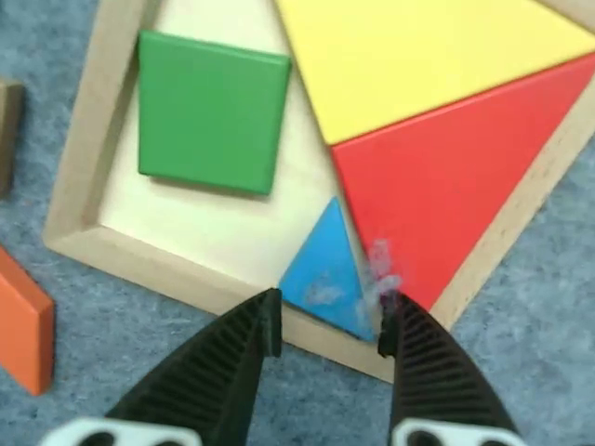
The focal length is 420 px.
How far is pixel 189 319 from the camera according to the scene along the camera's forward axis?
0.138 m

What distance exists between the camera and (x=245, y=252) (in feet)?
0.416

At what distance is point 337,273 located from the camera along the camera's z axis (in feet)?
0.406

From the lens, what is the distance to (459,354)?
94 mm

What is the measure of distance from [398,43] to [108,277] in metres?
0.109

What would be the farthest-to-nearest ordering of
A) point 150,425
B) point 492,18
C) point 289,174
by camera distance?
point 289,174 > point 492,18 > point 150,425

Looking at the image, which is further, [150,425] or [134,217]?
[134,217]

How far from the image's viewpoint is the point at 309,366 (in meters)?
0.144

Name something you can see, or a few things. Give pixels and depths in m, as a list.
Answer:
- small blue triangle (322, 274): 0.124 m
- red triangle (446, 186): 0.111 m
- green square (212, 112): 0.104 m
- yellow triangle (418, 56): 0.099 m
- square wooden tray (89, 148): 0.109 m

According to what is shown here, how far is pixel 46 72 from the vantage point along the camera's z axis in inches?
4.36

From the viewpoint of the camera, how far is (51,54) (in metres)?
0.109

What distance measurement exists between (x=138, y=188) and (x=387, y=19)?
3.12 inches

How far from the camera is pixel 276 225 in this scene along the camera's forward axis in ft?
0.404

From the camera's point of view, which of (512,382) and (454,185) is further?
(512,382)

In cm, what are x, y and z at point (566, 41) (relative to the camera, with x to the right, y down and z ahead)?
(6.0, -4.2, 9.7)

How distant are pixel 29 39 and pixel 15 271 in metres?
0.068

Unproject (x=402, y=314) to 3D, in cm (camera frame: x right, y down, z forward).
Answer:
(2.4, 2.4, 11.0)

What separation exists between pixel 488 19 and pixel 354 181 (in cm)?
4.8
